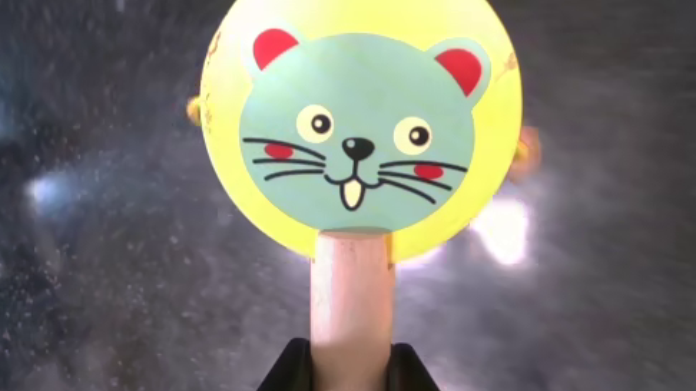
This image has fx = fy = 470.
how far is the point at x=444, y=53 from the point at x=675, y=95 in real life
176 millimeters
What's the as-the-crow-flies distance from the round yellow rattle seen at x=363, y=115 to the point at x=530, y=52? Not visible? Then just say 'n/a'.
151 millimeters
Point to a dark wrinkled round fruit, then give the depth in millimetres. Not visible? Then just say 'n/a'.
n/a
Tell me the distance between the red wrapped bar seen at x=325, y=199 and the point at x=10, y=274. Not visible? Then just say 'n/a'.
n/a
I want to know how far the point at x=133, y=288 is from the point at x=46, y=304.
52 millimeters
